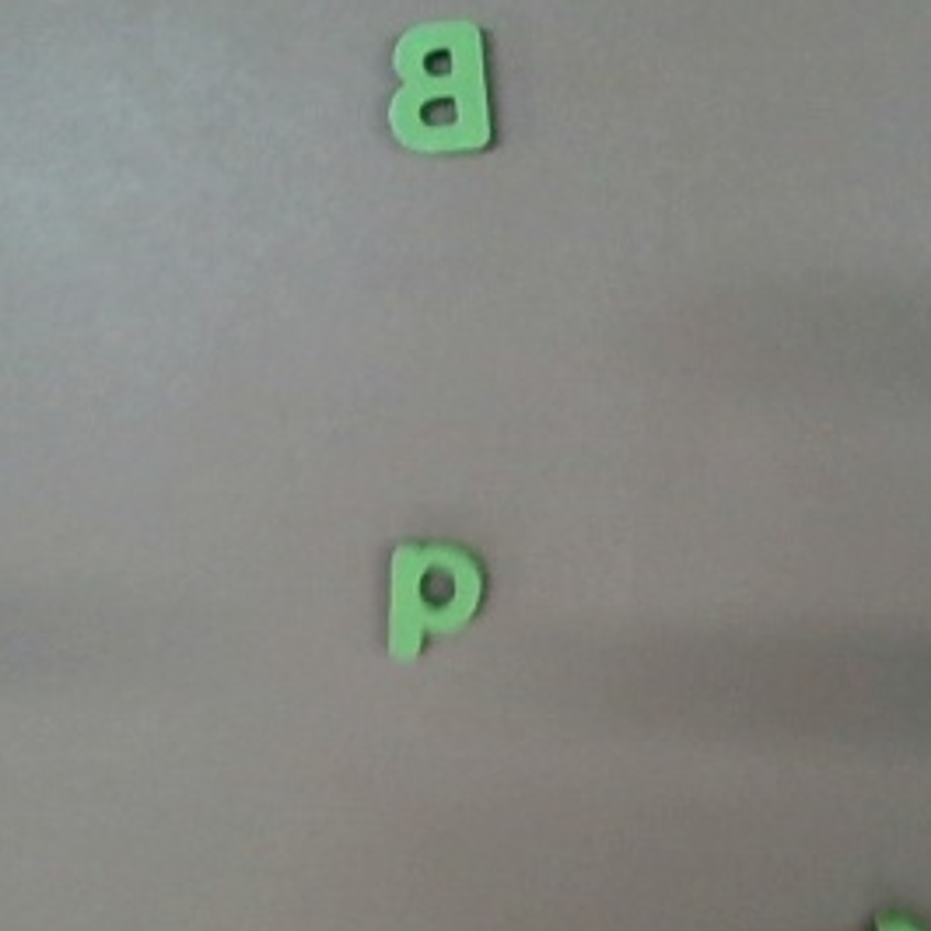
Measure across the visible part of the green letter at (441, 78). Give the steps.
Physical span: about 3.2 cm
Endpoints: (441, 22), (441, 152)
Apparent span = 152 - 22 = 130 px
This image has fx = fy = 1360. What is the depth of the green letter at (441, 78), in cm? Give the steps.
Distance = focal length * physical span / apparent span = 1360 * 3.2 / 130 = 33.5 cm
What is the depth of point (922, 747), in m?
0.396
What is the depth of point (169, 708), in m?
0.393
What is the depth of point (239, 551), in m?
0.382
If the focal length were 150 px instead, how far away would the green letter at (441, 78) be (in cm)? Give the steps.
Distance = focal length * physical span / apparent span = 150 * 3.2 / 130 = 3.7 cm
